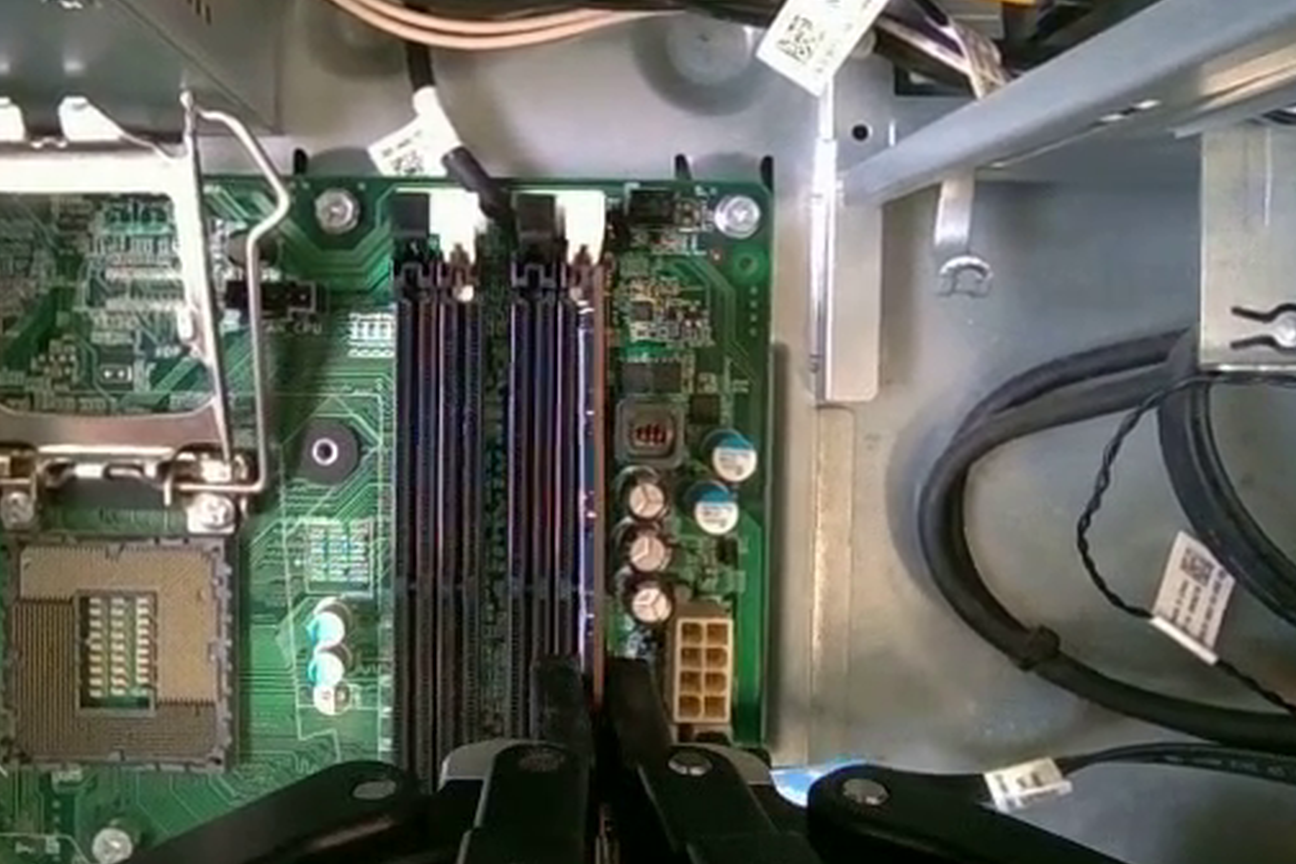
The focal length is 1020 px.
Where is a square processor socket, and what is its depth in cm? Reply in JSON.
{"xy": [114, 646], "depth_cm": 18.3}
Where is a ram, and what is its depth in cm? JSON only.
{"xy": [590, 495], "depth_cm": 17.2}
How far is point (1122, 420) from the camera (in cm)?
20.0
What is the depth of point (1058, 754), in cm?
19.8
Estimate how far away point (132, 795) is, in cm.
18.5
